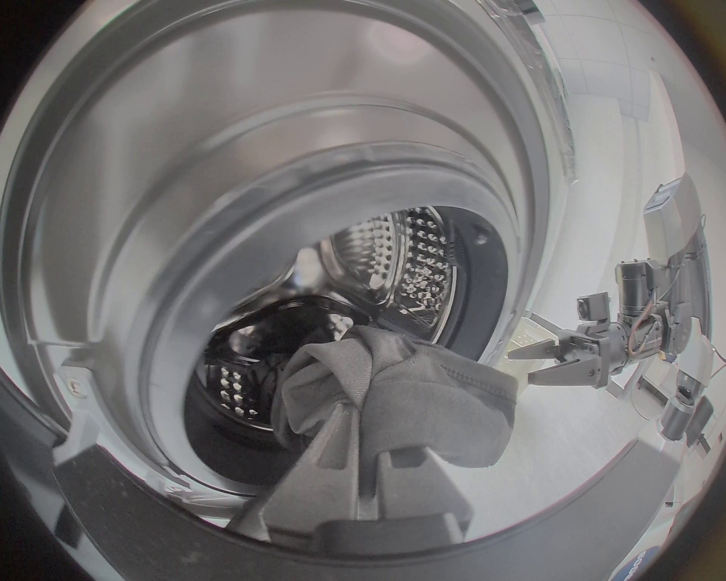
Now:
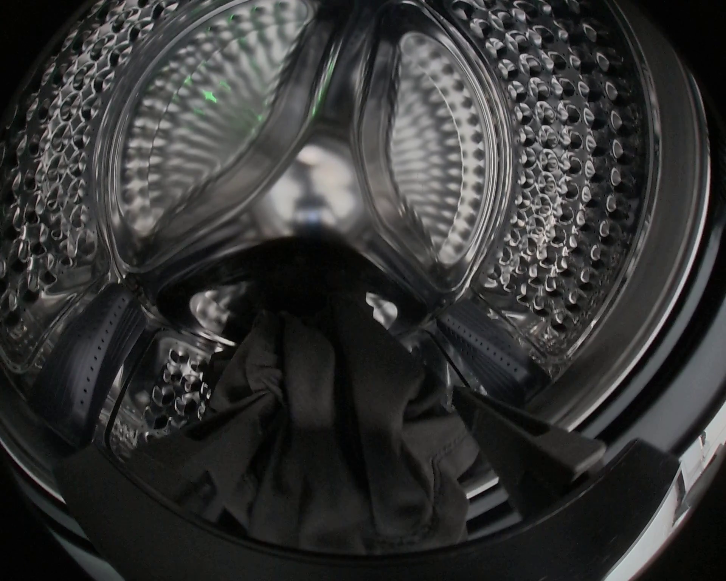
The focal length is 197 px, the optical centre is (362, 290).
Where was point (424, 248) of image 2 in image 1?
[359, 285]
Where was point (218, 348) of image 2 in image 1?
[250, 365]
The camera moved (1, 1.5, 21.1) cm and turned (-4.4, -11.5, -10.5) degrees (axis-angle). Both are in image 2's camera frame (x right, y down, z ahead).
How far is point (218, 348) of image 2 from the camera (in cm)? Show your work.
Same point in image 1: (250, 365)
Lens distortion: too large to triangulate
Estimated depth ~ 22.9 cm
